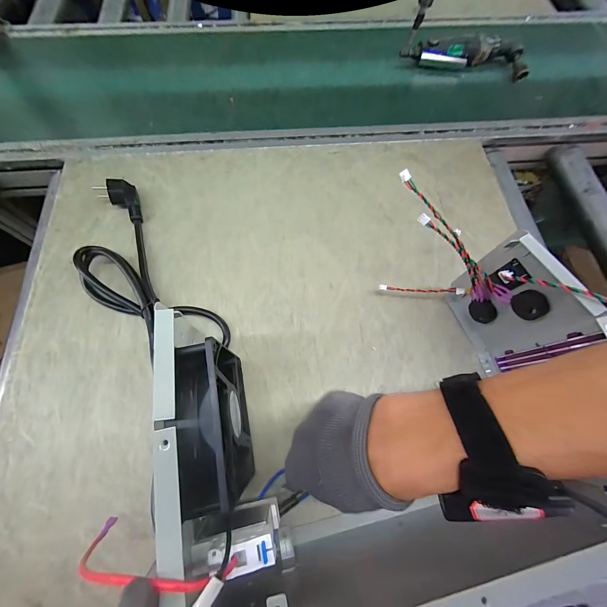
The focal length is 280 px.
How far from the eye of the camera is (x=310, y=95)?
0.52m

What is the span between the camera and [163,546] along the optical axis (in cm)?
15.7

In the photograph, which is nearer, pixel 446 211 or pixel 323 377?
pixel 323 377

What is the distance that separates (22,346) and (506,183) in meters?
0.76

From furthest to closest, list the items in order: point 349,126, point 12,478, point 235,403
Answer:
1. point 349,126
2. point 12,478
3. point 235,403

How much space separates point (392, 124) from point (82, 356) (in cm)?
60.9

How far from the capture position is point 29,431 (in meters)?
0.31

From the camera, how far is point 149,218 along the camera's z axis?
41.5 centimetres

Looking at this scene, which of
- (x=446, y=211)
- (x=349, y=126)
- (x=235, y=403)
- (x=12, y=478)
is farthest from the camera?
(x=349, y=126)

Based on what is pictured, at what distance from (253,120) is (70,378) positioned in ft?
1.62

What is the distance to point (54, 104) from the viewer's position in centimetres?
57.9

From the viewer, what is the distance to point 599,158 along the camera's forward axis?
1.884ft

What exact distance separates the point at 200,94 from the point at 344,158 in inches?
12.04

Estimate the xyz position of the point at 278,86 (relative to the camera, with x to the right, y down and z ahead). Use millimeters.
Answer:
(-49, -417, 529)

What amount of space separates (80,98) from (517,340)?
847 millimetres

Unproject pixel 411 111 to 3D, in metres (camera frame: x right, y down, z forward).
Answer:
(0.200, -0.357, 0.513)

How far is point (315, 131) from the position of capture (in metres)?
0.49

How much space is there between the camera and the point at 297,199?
0.43 m

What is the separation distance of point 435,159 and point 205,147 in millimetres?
395

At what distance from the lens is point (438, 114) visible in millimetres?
512

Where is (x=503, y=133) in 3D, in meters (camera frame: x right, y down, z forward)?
(0.363, -0.309, 0.500)

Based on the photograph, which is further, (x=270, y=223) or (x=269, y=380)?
(x=270, y=223)

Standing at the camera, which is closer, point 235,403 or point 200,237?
point 235,403
